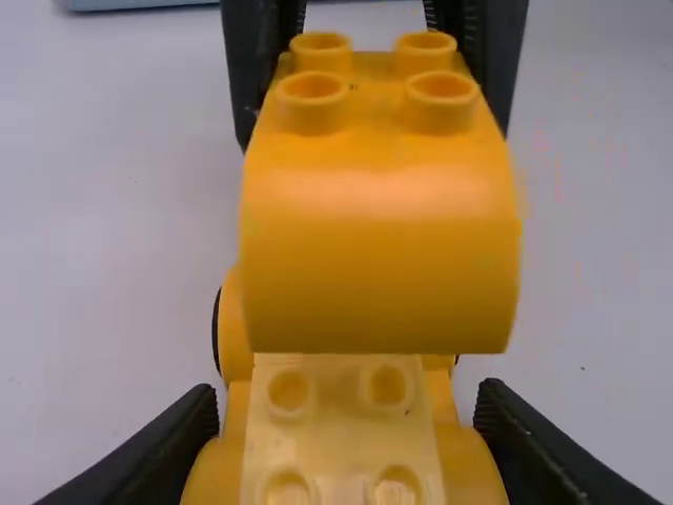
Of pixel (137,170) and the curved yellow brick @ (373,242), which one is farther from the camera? pixel (137,170)
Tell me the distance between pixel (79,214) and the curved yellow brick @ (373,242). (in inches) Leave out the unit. 6.6
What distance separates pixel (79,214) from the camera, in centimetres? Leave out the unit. 16.9
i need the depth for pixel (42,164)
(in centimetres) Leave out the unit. 19.3
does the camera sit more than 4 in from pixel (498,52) Nope
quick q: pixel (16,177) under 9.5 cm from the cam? Nope
